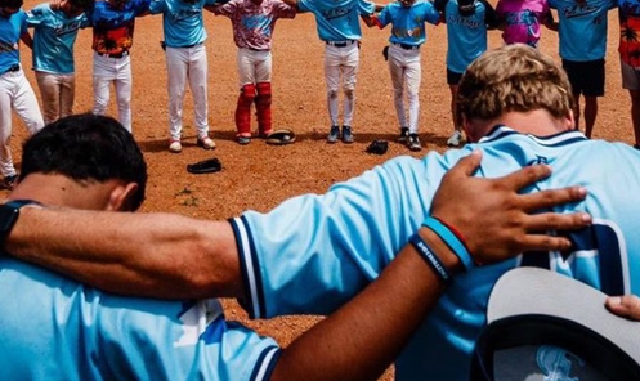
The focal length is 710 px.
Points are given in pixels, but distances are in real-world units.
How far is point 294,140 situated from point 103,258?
9.69 meters

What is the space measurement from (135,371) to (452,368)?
0.80 metres

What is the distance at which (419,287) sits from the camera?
155cm

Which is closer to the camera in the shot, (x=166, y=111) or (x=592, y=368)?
(x=592, y=368)

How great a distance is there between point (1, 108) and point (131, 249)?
26.9 ft

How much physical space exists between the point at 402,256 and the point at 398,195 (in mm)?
257

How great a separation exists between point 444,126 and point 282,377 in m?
11.1

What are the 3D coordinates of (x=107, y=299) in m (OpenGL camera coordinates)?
(-0.48, -0.25, -1.60)

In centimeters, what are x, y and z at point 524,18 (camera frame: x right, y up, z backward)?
(296, 248, -1039)

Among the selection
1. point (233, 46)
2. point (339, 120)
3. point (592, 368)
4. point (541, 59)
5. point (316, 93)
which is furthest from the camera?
point (233, 46)

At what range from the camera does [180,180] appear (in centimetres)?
934

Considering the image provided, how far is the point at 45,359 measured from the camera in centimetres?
156

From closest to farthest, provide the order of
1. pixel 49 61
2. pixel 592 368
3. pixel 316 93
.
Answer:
pixel 592 368, pixel 49 61, pixel 316 93

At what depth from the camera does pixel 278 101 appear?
1404 centimetres

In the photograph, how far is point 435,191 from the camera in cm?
176

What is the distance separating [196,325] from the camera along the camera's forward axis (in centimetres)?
161

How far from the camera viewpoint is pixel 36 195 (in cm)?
189

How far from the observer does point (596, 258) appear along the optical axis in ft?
5.57

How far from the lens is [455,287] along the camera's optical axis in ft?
5.67

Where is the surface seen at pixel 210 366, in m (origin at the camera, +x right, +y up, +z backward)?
(-0.24, -0.39, -1.57)

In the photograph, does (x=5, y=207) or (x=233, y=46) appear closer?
(x=5, y=207)

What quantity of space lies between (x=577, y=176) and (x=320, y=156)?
28.5 ft

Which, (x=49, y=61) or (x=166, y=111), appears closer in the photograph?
(x=49, y=61)
